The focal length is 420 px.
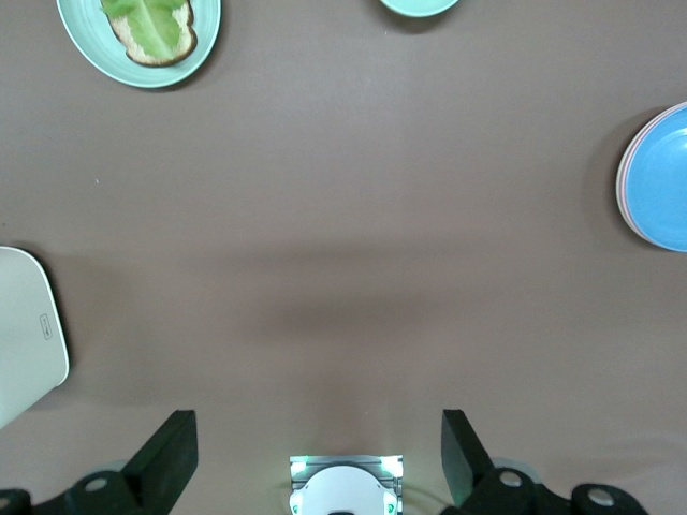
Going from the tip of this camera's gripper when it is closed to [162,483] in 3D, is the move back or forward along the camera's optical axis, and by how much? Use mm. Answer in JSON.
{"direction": "back", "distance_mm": 42}

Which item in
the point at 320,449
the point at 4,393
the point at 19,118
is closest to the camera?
the point at 4,393

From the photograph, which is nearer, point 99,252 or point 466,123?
point 466,123

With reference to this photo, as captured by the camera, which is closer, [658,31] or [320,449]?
[658,31]

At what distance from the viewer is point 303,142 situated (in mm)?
568

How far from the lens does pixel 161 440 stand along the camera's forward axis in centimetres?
12.6

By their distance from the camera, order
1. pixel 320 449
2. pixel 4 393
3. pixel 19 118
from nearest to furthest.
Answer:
1. pixel 4 393
2. pixel 19 118
3. pixel 320 449

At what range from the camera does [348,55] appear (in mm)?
537

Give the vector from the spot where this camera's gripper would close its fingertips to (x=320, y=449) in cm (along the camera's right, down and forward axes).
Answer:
(-3.5, 25.7, 54.3)

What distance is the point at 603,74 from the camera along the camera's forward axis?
1.775 ft

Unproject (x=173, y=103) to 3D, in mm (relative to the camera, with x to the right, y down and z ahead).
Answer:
(-233, -213, 554)

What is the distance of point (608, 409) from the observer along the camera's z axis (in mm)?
682

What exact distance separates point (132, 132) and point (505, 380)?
0.669 meters

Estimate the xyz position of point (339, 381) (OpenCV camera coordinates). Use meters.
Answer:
(-0.012, 0.192, 0.669)

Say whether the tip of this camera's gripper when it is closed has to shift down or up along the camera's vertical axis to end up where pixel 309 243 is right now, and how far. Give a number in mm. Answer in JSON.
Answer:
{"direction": "up", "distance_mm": 90}

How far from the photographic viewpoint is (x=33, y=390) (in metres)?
0.576

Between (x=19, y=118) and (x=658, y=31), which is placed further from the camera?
(x=19, y=118)

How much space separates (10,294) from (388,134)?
0.545 metres

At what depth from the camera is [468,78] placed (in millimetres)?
544

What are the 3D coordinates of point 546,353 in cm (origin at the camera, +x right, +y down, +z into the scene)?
(31.6, 14.5, 65.4)

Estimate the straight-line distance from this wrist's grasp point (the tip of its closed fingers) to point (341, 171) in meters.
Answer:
0.455

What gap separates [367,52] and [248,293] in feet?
1.234

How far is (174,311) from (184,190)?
0.618ft

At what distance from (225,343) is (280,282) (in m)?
0.137

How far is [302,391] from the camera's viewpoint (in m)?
0.675

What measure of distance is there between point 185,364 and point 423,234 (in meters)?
0.427

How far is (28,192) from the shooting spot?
0.589 meters
